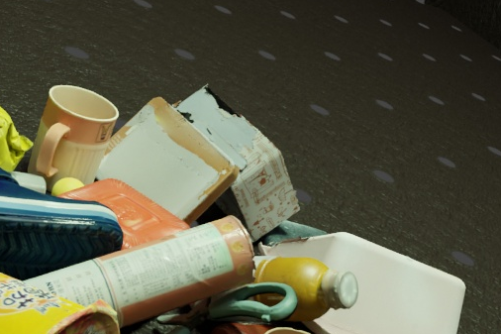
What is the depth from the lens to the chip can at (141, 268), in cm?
82.7
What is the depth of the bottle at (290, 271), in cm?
92.2
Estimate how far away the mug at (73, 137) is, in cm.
106.0
